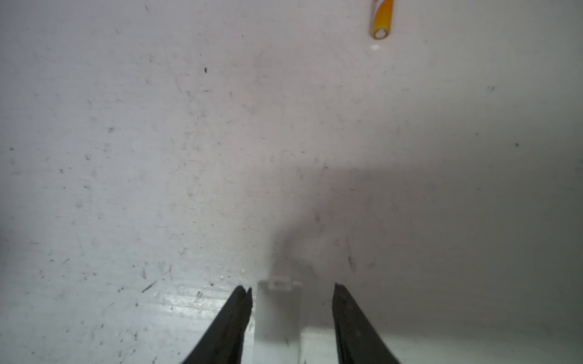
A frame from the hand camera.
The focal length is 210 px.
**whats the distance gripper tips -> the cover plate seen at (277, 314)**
~3.3 cm

